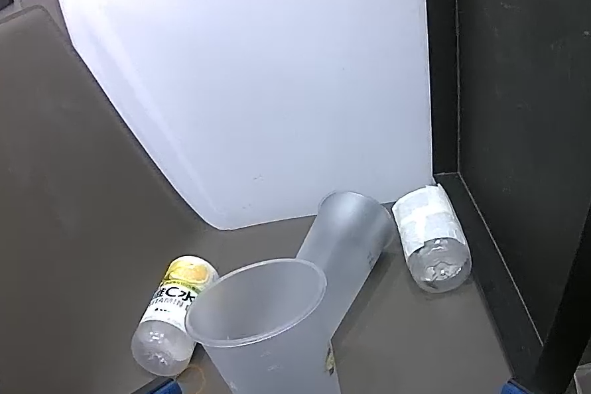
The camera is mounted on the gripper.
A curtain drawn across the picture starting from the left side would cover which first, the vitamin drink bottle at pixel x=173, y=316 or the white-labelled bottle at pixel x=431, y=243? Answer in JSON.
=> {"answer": "the vitamin drink bottle"}
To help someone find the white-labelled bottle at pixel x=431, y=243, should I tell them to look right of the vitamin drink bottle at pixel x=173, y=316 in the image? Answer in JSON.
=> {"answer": "yes"}
